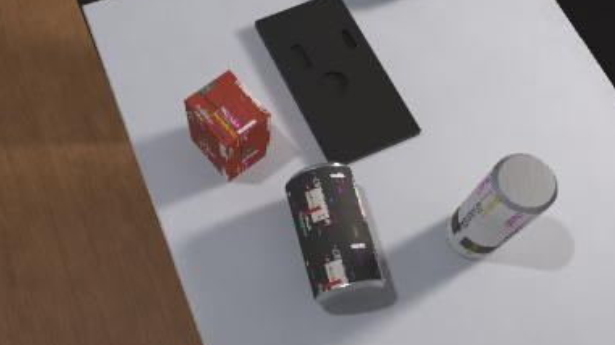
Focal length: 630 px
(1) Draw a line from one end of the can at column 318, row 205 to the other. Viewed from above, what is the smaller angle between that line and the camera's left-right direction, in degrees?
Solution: 75 degrees
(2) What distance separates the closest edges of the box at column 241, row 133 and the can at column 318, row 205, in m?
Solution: 0.047 meters
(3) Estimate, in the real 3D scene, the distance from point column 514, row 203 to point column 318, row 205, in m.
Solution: 0.163 meters
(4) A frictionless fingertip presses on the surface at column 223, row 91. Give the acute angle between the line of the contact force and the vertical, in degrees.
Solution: 0 degrees
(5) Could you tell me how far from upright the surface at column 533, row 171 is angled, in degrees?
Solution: 90 degrees
